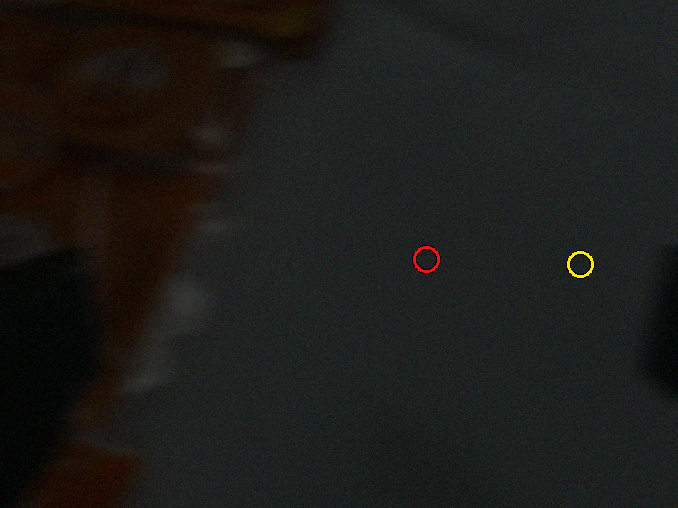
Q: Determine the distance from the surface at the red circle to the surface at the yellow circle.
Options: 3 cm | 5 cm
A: 5 cm
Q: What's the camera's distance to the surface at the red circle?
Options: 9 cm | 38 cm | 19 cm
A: 19 cm
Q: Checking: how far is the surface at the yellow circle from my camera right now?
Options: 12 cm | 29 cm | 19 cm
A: 19 cm
